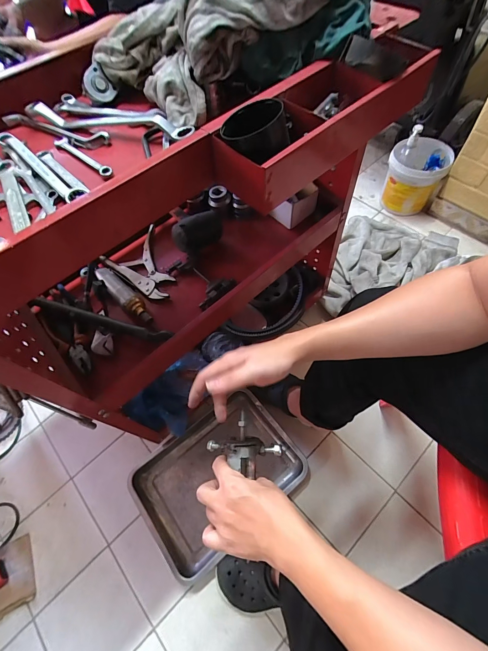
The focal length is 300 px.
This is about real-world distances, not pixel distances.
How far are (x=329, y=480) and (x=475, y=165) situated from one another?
1.006m

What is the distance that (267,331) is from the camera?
0.808 metres

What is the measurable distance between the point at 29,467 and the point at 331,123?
1.028 meters

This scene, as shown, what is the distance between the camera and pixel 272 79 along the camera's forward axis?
1.303 ft

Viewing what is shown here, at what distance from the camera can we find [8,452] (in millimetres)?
841

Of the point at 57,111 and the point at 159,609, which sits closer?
the point at 57,111

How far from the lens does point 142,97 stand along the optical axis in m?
0.433

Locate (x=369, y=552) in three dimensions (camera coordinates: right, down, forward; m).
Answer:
(0.278, 0.503, 0.671)

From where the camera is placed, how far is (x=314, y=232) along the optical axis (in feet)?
2.105

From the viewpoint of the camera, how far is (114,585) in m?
0.694

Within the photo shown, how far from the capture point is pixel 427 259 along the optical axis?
977 millimetres

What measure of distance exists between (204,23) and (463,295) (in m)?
0.412

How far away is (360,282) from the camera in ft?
2.931

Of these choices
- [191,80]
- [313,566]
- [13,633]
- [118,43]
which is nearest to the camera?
[313,566]

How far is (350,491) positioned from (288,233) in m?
0.644

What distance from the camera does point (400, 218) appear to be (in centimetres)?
113.4

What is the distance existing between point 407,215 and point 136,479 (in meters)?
1.258

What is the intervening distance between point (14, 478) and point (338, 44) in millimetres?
1125

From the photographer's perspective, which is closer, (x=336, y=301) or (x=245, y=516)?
(x=245, y=516)

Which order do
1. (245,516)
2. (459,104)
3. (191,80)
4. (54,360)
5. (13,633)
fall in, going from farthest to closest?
1. (459,104)
2. (13,633)
3. (54,360)
4. (191,80)
5. (245,516)

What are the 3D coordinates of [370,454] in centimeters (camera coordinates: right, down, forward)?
(32.9, 33.5, 78.5)

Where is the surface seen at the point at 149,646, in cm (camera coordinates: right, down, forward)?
(-20.0, 67.7, 63.8)

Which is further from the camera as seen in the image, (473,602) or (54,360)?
(54,360)
